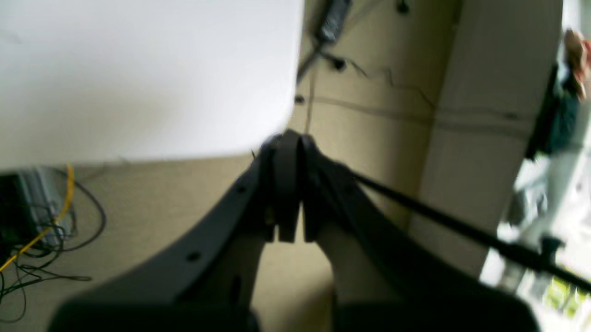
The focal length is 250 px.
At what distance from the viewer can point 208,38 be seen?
171 millimetres

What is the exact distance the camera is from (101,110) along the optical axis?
0.16m

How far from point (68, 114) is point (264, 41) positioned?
13.4 centimetres

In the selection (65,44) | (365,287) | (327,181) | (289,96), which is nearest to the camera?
(365,287)

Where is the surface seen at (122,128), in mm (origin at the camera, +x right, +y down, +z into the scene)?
(-114, -25, 166)

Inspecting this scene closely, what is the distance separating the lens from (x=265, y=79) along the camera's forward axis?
7.58 inches

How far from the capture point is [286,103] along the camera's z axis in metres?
0.20

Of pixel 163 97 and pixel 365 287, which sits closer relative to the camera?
pixel 365 287

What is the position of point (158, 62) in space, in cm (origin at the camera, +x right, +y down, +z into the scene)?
(-9.0, -6.7, 16.4)

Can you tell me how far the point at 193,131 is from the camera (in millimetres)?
183

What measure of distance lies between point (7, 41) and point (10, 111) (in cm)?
3.8

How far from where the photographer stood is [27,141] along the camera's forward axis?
0.15m

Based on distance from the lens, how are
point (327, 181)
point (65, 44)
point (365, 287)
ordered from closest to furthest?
point (365, 287), point (327, 181), point (65, 44)

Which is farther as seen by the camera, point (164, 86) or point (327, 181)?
point (164, 86)

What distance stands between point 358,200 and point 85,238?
0.677 feet

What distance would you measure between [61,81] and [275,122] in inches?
5.31

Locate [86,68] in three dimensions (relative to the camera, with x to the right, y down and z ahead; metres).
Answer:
(-0.126, -0.059, 0.151)

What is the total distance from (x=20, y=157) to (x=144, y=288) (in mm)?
172

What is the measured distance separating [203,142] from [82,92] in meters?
0.08

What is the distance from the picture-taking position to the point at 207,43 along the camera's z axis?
0.17 m

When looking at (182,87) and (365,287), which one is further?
(182,87)

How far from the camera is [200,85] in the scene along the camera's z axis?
0.580 ft

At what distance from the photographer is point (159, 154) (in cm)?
17.9
